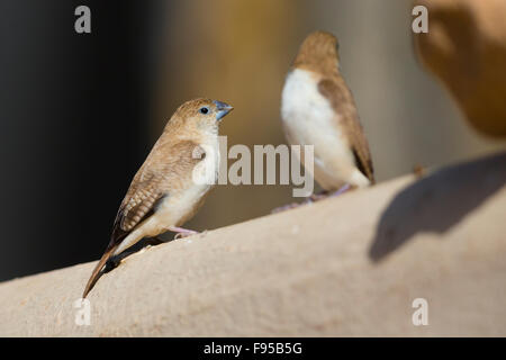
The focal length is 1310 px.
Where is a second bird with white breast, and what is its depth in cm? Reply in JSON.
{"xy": [325, 116], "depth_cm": 55.2}
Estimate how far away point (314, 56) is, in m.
0.575
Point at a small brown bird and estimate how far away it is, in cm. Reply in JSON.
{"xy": [170, 178], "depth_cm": 59.3}
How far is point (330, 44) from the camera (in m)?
0.577
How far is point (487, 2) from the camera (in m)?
0.402
